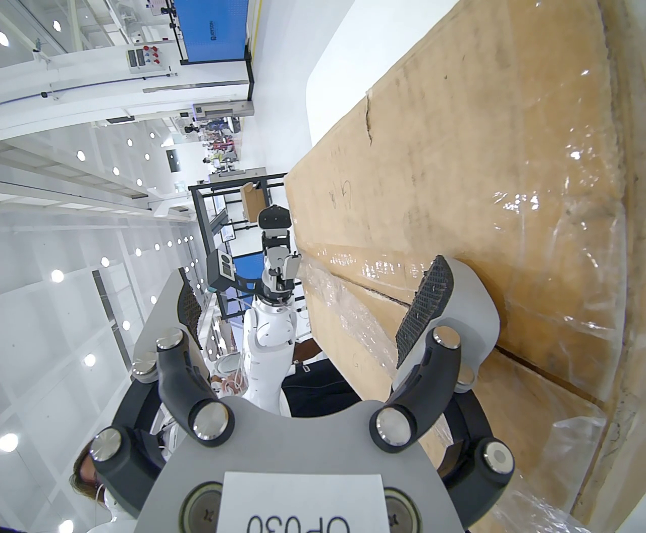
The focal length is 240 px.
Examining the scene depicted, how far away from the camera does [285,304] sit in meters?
0.452

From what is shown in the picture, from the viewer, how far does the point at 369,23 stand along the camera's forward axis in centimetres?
31.7

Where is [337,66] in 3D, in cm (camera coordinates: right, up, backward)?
(5.0, 35.2, -42.7)

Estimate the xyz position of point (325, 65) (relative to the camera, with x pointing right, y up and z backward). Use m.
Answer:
(0.030, 0.386, -0.465)

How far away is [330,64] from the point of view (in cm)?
44.6

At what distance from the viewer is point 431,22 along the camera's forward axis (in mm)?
228

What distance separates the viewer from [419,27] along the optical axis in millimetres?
244

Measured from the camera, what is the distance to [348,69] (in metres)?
0.397

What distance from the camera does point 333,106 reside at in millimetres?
486

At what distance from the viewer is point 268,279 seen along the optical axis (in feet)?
1.370

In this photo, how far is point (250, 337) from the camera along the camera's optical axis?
49.4 cm
